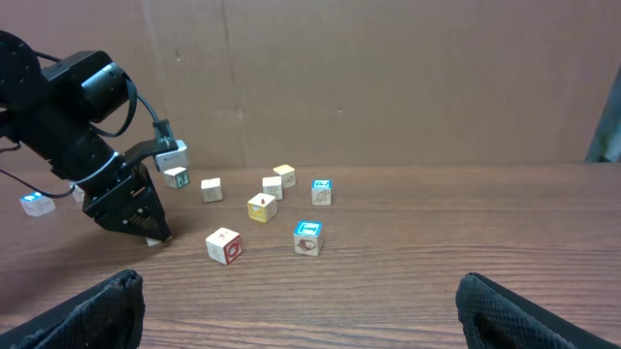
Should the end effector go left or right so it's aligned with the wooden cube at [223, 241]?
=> left
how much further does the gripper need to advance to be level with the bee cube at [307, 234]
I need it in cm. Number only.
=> 24.7
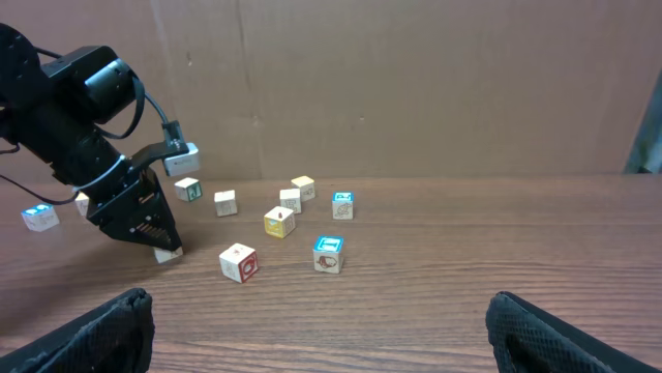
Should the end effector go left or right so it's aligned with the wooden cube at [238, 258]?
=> left
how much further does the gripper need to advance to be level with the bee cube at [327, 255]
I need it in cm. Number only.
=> 24.5
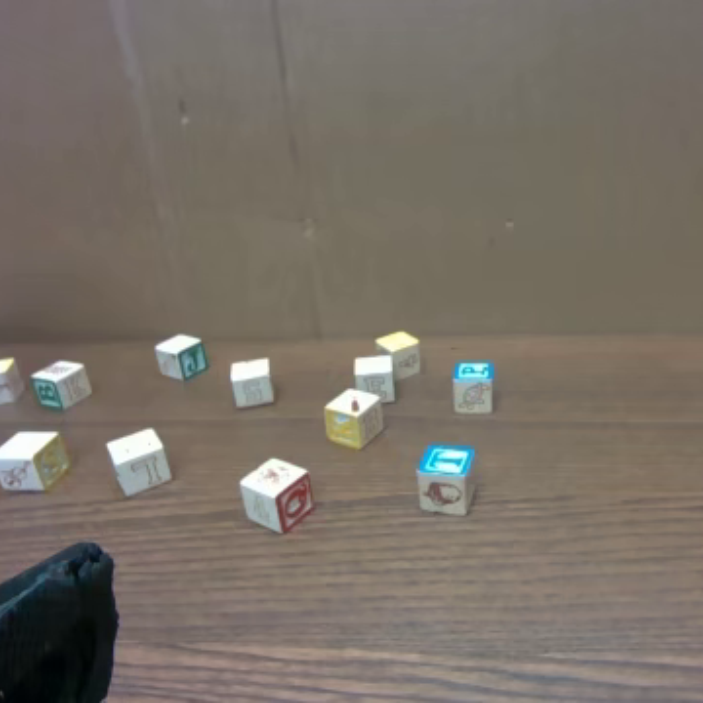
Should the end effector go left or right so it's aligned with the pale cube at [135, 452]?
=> left
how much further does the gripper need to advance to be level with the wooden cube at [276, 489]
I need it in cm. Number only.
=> 23.6
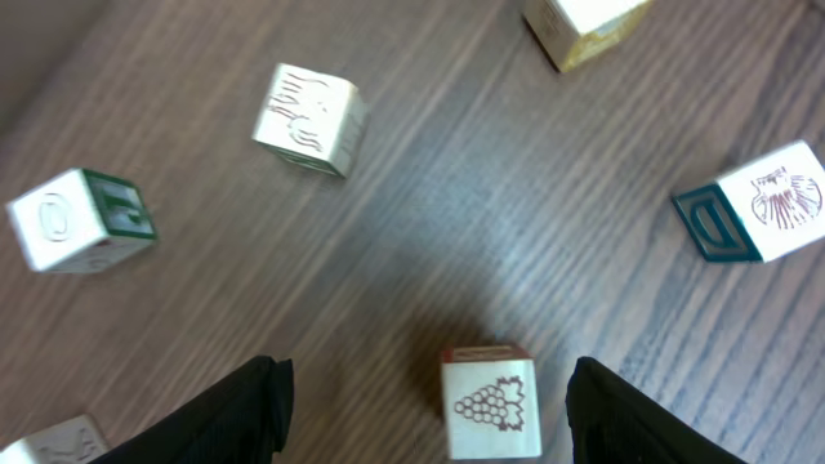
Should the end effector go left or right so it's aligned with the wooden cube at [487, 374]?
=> right
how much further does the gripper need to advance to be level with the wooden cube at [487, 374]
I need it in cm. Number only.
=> 3.0
